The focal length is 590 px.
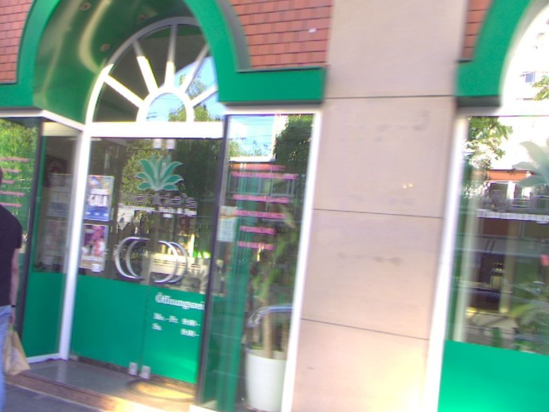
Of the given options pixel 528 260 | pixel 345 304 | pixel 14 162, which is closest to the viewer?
pixel 345 304

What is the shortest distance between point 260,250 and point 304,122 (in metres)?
1.00

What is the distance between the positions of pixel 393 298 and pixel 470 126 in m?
1.18

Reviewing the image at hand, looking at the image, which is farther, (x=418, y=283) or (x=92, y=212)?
(x=92, y=212)

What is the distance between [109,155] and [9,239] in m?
5.39

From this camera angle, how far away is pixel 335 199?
3.98m

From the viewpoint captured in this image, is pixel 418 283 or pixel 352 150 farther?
pixel 352 150

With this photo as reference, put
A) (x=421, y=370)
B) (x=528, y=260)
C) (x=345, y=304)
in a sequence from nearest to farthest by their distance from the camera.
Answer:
(x=421, y=370) → (x=345, y=304) → (x=528, y=260)

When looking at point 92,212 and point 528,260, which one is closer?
point 92,212

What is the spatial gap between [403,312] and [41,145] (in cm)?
352

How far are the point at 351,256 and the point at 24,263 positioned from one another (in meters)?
2.18

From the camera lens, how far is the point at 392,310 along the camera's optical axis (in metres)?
3.75

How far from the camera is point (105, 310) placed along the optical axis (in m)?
5.39

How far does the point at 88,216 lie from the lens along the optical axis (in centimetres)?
566

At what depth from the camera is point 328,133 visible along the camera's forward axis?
407 cm

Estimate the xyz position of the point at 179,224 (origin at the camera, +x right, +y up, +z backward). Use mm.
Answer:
(-1619, -301, -9847)

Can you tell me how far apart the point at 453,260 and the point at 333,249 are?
746 mm

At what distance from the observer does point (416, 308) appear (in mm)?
3725

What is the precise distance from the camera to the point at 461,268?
3875 millimetres

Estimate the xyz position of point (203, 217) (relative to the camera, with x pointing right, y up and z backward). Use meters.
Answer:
(-1.31, -0.21, -10.65)

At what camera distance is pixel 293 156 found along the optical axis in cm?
1012

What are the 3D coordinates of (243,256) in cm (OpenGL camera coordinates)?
(-24, -37, -436)

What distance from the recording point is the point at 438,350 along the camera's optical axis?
3.80m
